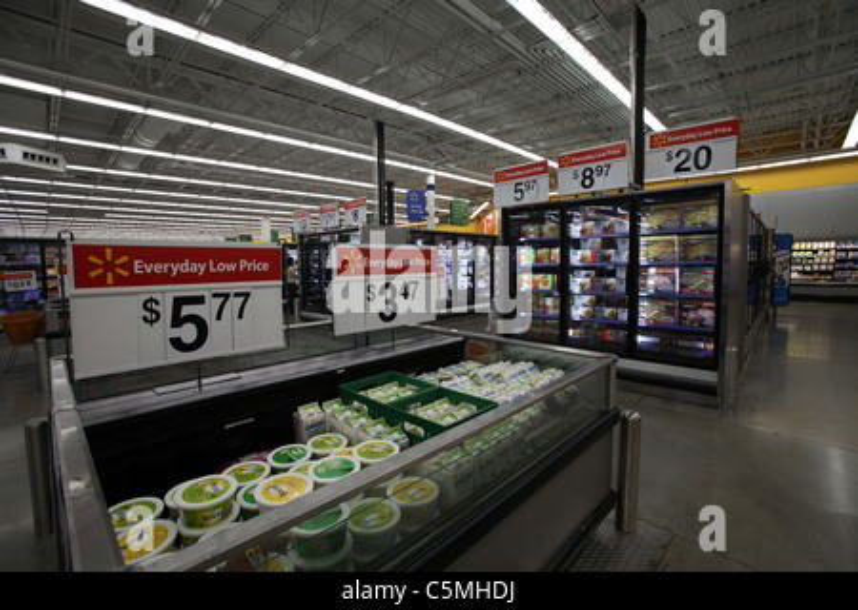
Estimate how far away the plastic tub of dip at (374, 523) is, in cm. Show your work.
Opposite edges: (372, 497), (372, 557)
True size ≈ 17.8 cm
Size in the image = 557 - 497 = 60 px
Focal length ≈ 400 px
Depth = focal length * true size / size in the image = 400 * 17.8 / 60 = 118.7 cm
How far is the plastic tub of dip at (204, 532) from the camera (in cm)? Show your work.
Opposite edges: (178, 533), (240, 517)
True size ≈ 21.3 cm
Size in the image = sqrt((240 - 178)^2 + (533 - 517)^2) = 64 px
Depth = focal length * true size / size in the image = 400 * 21.3 / 64 = 133.1 cm
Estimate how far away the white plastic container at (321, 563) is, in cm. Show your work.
Opposite edges: (293, 567), (351, 551)
True size ≈ 16.7 cm
Size in the image = sqrt((351 - 293)^2 + (567 - 551)^2) = 60 px
Depth = focal length * true size / size in the image = 400 * 16.7 / 60 = 111.3 cm
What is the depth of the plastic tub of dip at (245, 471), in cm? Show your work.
Opposite edges: (232, 477), (270, 465)
True size ≈ 16.5 cm
Size in the image = sqrt((270 - 232)^2 + (477 - 465)^2) = 40 px
Depth = focal length * true size / size in the image = 400 * 16.5 / 40 = 165.0 cm
